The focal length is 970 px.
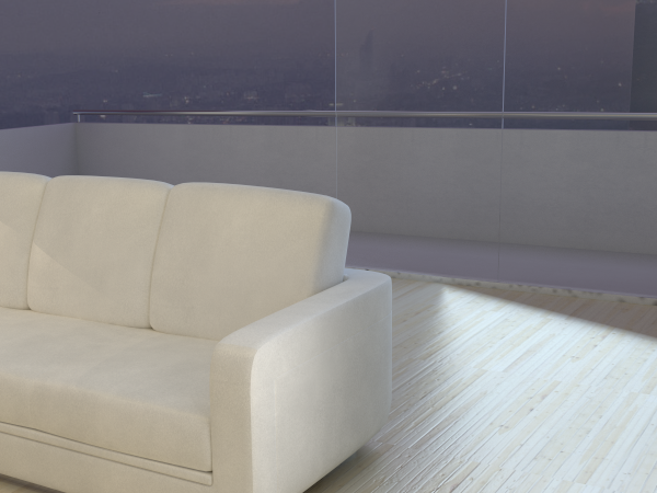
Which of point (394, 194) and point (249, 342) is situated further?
point (394, 194)

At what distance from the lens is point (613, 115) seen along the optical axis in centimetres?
497

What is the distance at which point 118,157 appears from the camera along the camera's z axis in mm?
7967

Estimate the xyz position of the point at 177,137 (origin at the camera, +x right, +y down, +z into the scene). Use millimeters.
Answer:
(-1192, -862, 7641)

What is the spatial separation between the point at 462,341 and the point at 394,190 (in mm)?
1439

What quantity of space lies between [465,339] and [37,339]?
2064 millimetres

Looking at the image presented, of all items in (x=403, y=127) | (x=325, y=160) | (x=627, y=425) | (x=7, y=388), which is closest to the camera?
(x=7, y=388)

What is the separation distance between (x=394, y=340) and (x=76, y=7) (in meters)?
7.29

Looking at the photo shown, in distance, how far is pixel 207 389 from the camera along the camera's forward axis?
8.62 ft

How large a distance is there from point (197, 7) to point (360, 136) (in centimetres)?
558

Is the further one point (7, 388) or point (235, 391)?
point (7, 388)

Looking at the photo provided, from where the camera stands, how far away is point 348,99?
5647 millimetres

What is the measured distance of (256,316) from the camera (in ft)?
9.84

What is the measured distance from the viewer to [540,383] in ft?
12.5

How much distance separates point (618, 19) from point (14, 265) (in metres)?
3.13

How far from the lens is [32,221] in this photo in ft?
11.6

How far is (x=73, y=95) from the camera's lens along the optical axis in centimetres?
1050

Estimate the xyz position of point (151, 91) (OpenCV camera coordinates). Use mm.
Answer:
(-1954, -1712, 10665)

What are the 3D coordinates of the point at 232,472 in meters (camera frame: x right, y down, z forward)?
(-0.24, 0.58, 2.44)

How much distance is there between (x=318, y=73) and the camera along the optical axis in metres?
11.0

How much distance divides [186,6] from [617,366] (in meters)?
7.74

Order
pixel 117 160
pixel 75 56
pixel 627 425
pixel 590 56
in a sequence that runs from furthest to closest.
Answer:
1. pixel 75 56
2. pixel 117 160
3. pixel 590 56
4. pixel 627 425

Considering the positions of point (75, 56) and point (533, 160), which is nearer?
point (533, 160)
